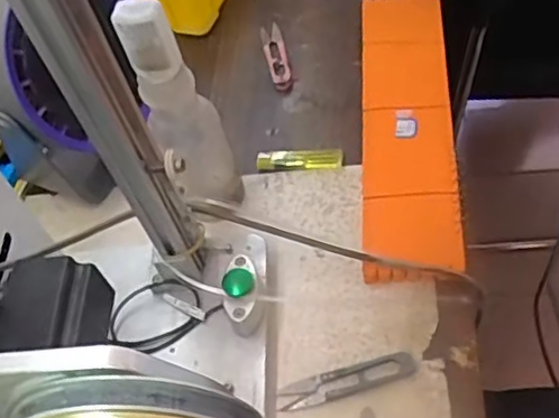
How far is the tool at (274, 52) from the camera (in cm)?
68.0
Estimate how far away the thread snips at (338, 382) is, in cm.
48.2
